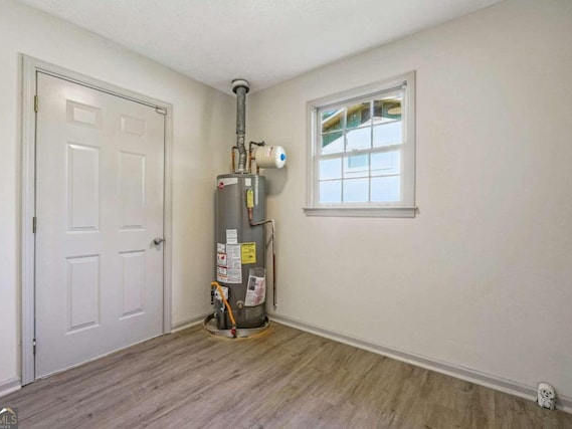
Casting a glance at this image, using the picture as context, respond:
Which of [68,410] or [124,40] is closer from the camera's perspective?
[68,410]

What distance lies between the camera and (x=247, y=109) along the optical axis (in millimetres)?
3279

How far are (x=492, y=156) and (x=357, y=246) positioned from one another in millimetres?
1175

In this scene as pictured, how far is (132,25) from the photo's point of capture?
2.04 metres

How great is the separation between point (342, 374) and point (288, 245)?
4.27 ft

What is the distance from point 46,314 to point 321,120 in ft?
9.24

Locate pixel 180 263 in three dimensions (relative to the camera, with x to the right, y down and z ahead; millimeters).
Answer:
(-1088, 506, 2773)

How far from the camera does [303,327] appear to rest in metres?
2.84

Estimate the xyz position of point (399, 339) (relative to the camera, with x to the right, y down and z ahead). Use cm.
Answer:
(93, 102, 229)

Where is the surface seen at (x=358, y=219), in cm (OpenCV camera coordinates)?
(65, 5, 250)

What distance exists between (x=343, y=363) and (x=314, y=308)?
2.07 ft

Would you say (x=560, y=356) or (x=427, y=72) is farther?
(x=427, y=72)

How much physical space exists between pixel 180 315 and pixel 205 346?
52 cm

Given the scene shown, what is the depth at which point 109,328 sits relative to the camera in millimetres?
2233

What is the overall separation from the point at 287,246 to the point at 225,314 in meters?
0.93

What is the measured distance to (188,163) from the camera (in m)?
2.84

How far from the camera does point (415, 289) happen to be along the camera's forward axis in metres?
2.22

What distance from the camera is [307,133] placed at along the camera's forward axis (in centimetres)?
281

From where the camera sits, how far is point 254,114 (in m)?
3.23

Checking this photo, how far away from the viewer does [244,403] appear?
1706 mm

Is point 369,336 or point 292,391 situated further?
point 369,336
